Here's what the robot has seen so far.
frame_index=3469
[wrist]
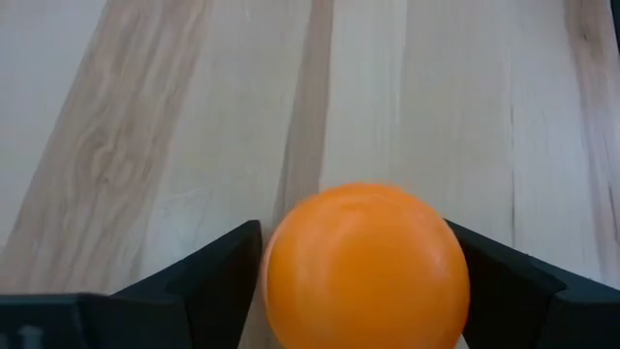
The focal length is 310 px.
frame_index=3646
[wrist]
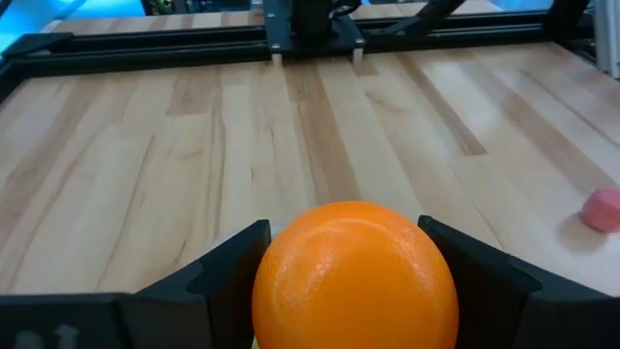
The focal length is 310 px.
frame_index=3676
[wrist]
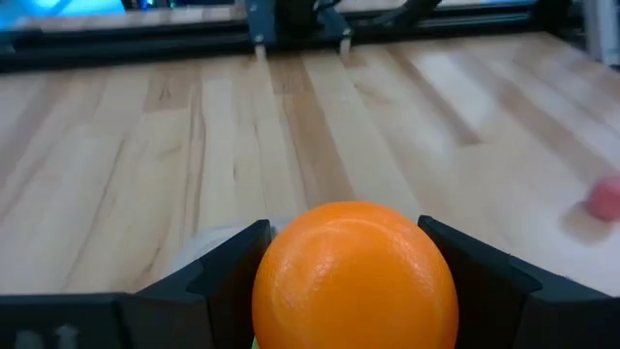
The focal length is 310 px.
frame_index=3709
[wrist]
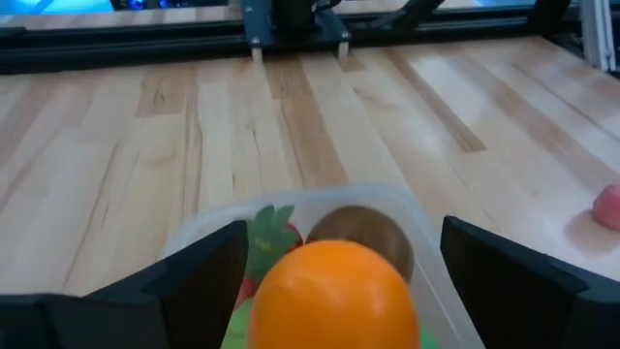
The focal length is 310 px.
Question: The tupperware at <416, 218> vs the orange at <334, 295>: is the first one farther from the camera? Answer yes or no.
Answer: yes

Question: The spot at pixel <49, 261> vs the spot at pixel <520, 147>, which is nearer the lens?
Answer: spot at pixel <49, 261>

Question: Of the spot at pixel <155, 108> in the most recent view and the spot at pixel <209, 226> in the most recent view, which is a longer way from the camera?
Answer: spot at pixel <155, 108> in the most recent view

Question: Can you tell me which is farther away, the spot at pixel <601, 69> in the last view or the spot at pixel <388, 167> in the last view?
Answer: spot at pixel <601, 69> in the last view

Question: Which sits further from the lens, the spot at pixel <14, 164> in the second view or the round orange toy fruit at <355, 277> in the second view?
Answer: spot at pixel <14, 164> in the second view

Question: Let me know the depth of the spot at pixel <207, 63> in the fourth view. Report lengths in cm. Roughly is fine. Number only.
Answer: 38

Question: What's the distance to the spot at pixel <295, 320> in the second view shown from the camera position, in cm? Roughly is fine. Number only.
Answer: 7

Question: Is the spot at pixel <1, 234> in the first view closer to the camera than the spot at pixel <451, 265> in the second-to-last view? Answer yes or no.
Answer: no

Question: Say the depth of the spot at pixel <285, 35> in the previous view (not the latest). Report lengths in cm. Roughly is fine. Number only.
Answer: 39

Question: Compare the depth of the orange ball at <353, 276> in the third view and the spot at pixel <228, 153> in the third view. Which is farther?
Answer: spot at pixel <228, 153> in the third view

